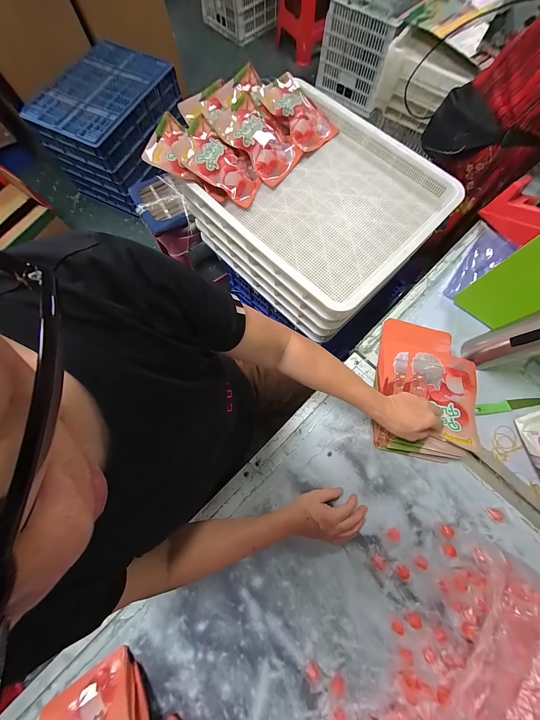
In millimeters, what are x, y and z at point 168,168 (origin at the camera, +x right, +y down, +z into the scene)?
(-260, -490, 619)

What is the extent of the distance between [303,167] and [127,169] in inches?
42.55

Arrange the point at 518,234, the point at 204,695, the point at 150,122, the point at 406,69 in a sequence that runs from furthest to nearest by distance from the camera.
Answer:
1. the point at 150,122
2. the point at 406,69
3. the point at 518,234
4. the point at 204,695

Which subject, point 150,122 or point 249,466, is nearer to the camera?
point 249,466

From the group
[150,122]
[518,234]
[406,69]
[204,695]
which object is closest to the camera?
[204,695]

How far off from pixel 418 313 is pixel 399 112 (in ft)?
3.547

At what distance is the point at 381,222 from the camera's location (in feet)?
2.121

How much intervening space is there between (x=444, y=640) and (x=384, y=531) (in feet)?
0.598

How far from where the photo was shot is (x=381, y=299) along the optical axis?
0.960 meters

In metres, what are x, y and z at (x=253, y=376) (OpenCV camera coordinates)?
(-0.043, 0.044, 0.638)

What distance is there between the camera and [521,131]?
595mm

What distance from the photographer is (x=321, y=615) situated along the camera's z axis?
448 millimetres

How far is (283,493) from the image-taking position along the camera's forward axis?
0.502m

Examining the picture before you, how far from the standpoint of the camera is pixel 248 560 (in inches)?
18.54

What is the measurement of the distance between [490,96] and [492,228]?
0.331 meters

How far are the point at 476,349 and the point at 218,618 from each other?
771mm

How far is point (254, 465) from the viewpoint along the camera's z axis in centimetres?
52.3

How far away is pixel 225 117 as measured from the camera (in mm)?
642

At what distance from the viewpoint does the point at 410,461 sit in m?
0.527

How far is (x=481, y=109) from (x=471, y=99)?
2.30 inches

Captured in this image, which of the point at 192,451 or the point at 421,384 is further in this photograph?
the point at 421,384

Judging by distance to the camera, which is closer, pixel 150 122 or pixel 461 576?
pixel 461 576

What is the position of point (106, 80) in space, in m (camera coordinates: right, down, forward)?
(-0.764, -1.306, 1.126)
